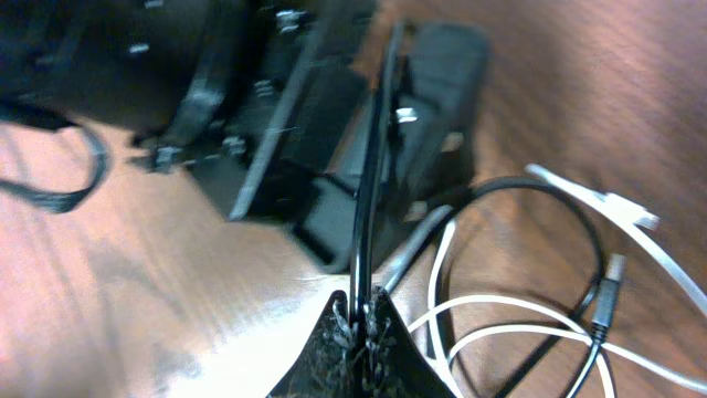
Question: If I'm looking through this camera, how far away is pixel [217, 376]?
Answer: That's 23.4 cm.

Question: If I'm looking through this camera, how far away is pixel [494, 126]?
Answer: That's 20.9 cm.

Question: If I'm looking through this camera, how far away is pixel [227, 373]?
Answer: That's 23.2 cm.

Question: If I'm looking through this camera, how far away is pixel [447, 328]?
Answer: That's 19.9 cm.

